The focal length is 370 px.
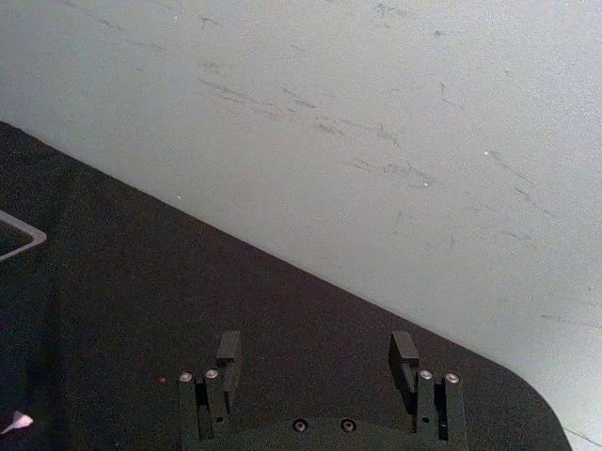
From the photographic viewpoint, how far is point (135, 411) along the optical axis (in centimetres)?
24.3

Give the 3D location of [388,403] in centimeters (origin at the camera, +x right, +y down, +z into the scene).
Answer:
(7.6, 15.2, 31.3)

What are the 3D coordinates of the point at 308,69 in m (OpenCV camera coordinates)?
(0.009, -0.159, 0.373)

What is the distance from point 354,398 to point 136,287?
0.695ft

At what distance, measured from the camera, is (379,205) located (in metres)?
0.403

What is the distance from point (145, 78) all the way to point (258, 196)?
18.9 cm

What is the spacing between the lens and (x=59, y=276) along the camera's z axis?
0.309m

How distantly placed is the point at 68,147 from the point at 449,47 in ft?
1.561

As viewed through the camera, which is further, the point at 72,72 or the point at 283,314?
the point at 72,72

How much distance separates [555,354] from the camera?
407 mm

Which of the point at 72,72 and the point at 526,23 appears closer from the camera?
the point at 526,23

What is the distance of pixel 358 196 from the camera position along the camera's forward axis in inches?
15.97

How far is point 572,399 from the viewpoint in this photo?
420 millimetres

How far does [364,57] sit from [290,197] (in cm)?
16.6

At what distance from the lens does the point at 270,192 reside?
0.433 meters

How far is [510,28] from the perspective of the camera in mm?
315

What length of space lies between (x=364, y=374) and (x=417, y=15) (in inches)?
12.88

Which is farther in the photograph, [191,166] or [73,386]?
[191,166]

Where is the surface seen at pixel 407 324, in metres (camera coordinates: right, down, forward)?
(0.121, 0.110, 0.410)

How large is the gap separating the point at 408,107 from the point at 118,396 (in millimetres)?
343

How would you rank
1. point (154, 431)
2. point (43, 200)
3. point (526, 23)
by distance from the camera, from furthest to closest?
point (43, 200) > point (526, 23) > point (154, 431)

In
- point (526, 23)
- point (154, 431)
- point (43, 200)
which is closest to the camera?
point (154, 431)

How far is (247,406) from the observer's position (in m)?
0.273
